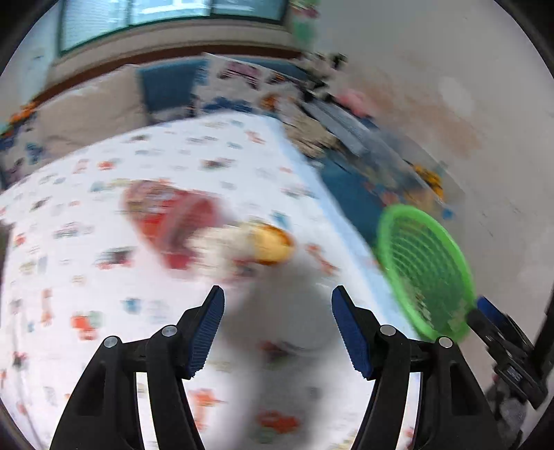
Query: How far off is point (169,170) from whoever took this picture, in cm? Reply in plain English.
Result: That's 30.1 centimeters.
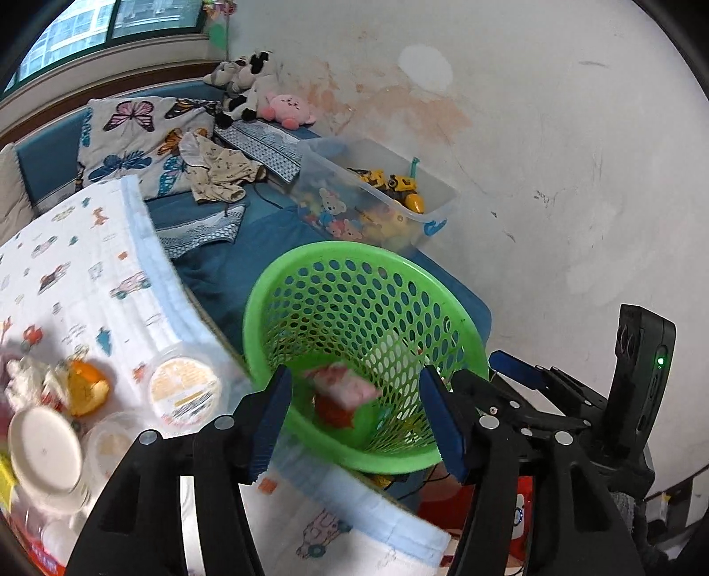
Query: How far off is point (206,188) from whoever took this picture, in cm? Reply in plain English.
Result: That's 76.2 centimeters.
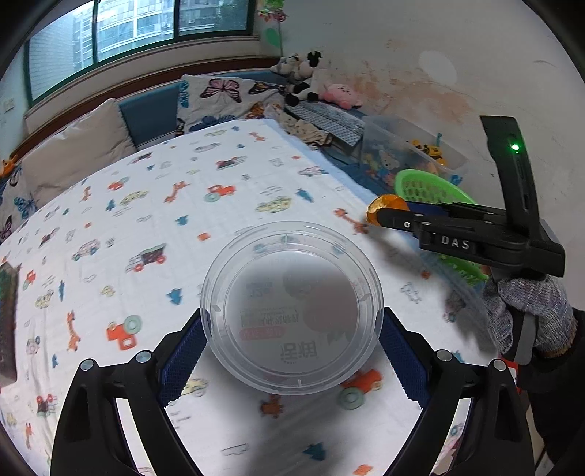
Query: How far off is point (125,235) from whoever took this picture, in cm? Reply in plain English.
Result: That's 23.6 centimeters.
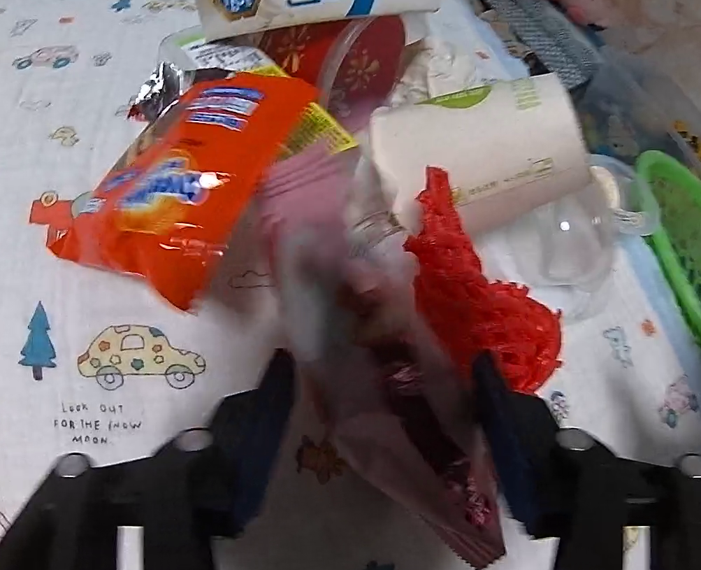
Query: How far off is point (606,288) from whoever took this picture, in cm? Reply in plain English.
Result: That's 23.9 centimeters.
